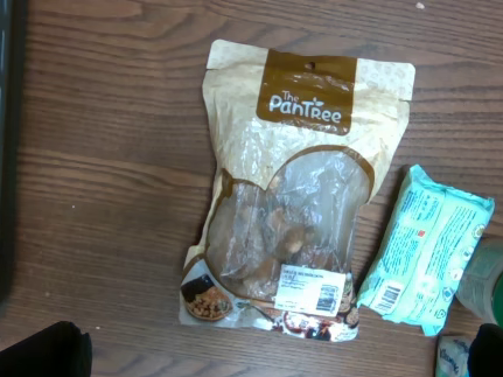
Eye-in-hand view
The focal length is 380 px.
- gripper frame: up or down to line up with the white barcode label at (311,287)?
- Down
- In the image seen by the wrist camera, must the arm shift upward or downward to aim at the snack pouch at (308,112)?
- Up
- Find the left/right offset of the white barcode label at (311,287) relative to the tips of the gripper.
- Right 3.3 cm
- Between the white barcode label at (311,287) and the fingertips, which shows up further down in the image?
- The fingertips
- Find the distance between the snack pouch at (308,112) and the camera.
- 27.5 cm
